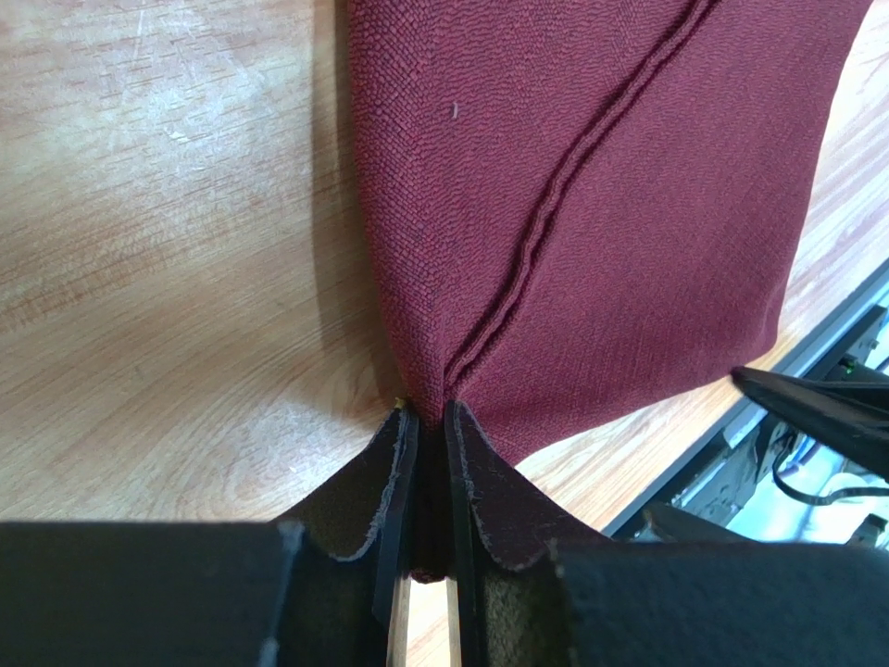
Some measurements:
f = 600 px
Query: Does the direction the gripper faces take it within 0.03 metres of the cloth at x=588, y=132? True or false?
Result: False
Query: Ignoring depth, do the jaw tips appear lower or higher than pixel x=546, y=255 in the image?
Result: In the image, the jaw tips appear lower than pixel x=546, y=255.
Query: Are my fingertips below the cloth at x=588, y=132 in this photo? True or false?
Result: True.
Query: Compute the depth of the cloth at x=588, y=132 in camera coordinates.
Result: Somewhere near 0.162 metres.
